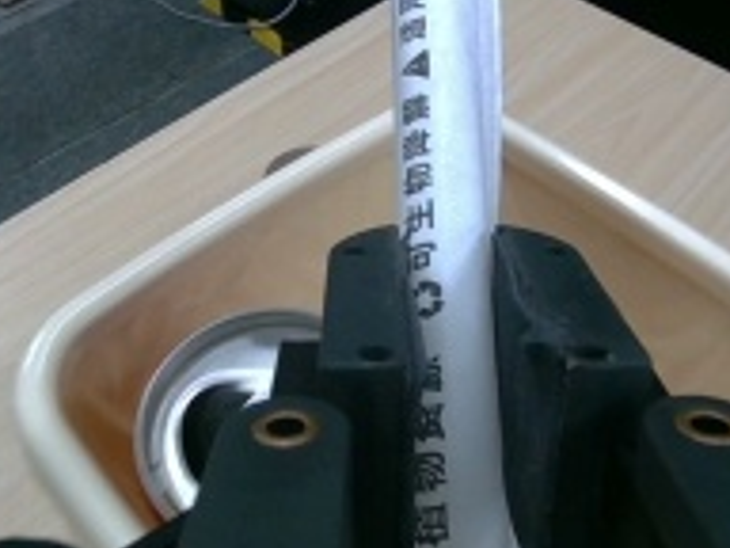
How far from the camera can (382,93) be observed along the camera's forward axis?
18.64 inches

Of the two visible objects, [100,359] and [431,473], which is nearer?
[431,473]

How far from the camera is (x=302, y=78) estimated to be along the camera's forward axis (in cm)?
47.8

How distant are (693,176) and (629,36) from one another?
0.411 feet

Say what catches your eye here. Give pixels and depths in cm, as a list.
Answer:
- wrapped straw (446, 74): 11.6 cm

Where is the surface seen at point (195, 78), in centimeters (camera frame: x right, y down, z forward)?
(-30.1, -35.0, 146.8)

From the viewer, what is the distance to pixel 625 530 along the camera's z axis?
7.7 centimetres

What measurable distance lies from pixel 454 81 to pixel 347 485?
0.067m

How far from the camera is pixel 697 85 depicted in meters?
0.486

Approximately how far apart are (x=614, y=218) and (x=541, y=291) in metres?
0.146

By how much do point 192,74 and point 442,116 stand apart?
1437mm

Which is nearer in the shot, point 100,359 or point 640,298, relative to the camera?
point 100,359

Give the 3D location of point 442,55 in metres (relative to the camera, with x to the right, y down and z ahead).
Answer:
(0.011, -0.032, 0.118)

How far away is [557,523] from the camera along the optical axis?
0.080 m

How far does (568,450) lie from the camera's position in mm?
78

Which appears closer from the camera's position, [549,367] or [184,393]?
[549,367]

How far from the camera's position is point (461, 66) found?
0.117 m

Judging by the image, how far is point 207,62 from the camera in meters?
1.494
